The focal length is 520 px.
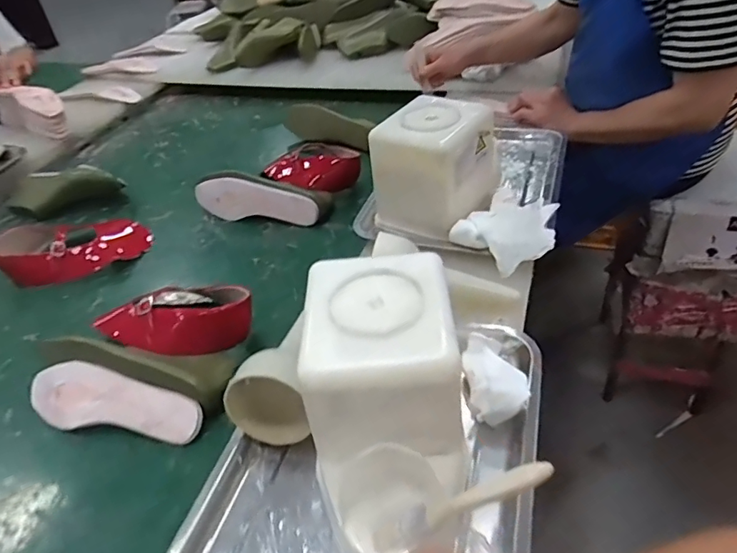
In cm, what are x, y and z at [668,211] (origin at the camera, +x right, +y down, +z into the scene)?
(59.4, -13.0, 102.8)

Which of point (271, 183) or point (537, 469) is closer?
point (537, 469)

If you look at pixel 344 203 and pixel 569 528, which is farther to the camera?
pixel 569 528

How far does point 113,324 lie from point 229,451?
0.27 metres

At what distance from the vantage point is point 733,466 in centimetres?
134.9

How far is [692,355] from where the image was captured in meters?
1.29

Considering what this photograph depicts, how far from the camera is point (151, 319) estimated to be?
667mm

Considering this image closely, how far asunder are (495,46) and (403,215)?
1.907ft

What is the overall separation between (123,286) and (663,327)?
113.9cm

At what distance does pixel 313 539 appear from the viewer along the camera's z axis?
0.46 m

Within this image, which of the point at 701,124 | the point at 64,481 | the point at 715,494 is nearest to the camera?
the point at 64,481

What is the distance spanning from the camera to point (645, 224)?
1.07 metres

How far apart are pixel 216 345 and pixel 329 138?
0.58 m

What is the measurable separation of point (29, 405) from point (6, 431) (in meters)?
0.04

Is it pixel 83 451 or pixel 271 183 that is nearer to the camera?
pixel 83 451

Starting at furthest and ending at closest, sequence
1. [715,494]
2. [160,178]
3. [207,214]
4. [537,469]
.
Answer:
[715,494] → [160,178] → [207,214] → [537,469]

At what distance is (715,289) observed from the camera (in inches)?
42.70

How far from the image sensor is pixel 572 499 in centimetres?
140.6

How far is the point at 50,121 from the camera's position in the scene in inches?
47.92

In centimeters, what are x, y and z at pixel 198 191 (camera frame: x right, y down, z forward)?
(-32.1, -16.2, 98.1)

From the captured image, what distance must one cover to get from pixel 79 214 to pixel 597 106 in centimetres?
103.7

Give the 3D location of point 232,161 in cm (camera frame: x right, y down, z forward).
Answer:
(-31.2, -26.4, 118.6)

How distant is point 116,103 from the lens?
1447mm
